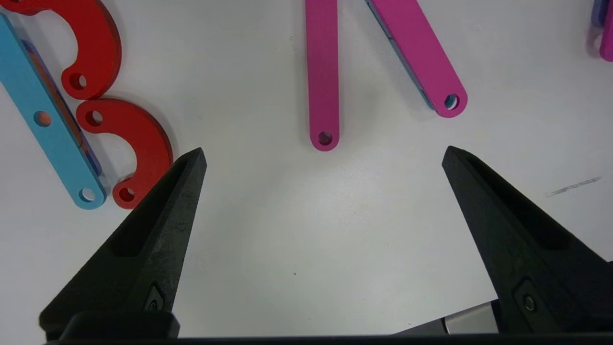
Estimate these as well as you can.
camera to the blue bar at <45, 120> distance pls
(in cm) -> About 18 cm
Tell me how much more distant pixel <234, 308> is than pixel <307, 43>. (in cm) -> About 6 cm
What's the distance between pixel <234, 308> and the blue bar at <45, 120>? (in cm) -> About 18 cm
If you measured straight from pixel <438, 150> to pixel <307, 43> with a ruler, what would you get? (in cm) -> About 11 cm
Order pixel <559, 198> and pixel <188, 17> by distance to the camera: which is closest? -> Pixel <188, 17>
